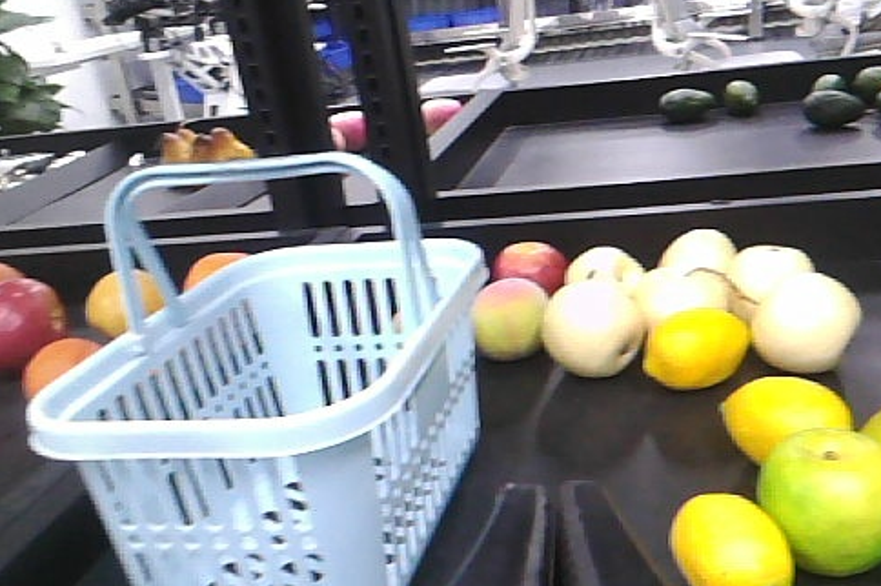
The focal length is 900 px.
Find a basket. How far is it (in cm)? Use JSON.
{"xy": [268, 437], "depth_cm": 41.9}
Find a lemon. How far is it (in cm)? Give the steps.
Pixel: (698, 346)
Edges: (645, 348), (747, 348)
Apparent span = 747 - 645 = 102 px
Real span ~ 8.1 cm
Depth = focal length * real span / apparent span = 900 * 8.1 / 102 = 71.5 cm
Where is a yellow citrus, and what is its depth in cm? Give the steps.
Pixel: (729, 550)
Edges: (685, 578), (780, 530)
Apparent span = sqrt((780 - 685)**2 + (578 - 530)**2) = 106 px
Real span ~ 5.6 cm
Depth = focal length * real span / apparent span = 900 * 5.6 / 106 = 47.5 cm
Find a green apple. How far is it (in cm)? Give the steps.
Pixel: (830, 486)
Edges: (796, 434), (877, 563)
Apparent span = sqrt((877 - 796)**2 + (563 - 434)**2) = 152 px
Real span ~ 8.1 cm
Depth = focal length * real span / apparent span = 900 * 8.1 / 152 = 48.0 cm
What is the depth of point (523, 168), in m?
1.420
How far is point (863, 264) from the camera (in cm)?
92.6
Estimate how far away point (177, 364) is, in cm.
58.3
